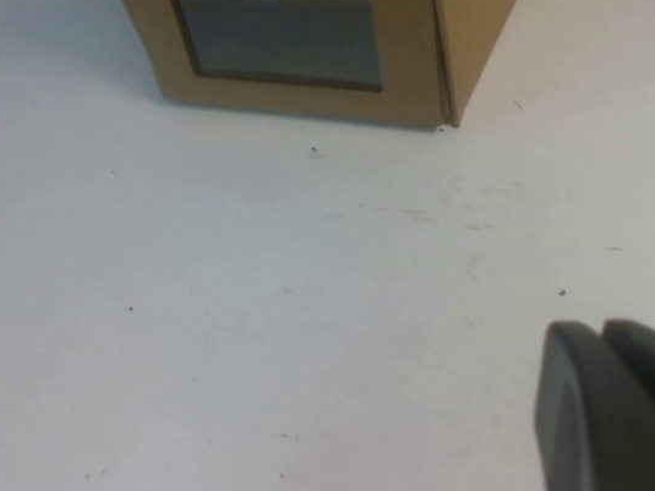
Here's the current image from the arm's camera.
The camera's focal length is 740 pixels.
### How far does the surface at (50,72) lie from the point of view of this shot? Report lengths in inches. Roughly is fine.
It's roughly 29 inches from the lens.

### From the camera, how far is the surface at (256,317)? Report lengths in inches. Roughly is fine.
20 inches.

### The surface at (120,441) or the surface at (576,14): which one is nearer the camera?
The surface at (120,441) is nearer the lens.

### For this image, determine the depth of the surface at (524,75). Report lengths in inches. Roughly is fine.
23 inches, roughly.

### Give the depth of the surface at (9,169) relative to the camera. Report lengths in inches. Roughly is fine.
Roughly 26 inches from the viewpoint.

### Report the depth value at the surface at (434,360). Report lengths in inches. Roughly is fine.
18 inches or so.

